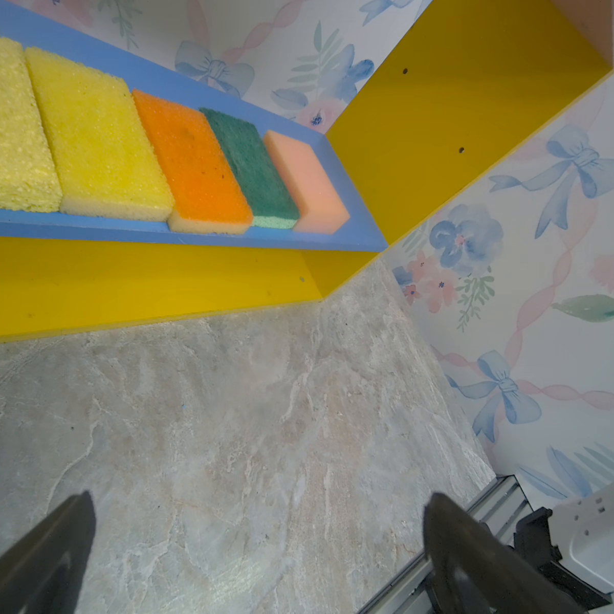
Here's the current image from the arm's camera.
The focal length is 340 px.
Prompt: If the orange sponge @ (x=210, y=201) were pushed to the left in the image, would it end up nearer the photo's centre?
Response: no

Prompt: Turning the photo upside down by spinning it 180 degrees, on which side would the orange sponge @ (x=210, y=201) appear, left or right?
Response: right

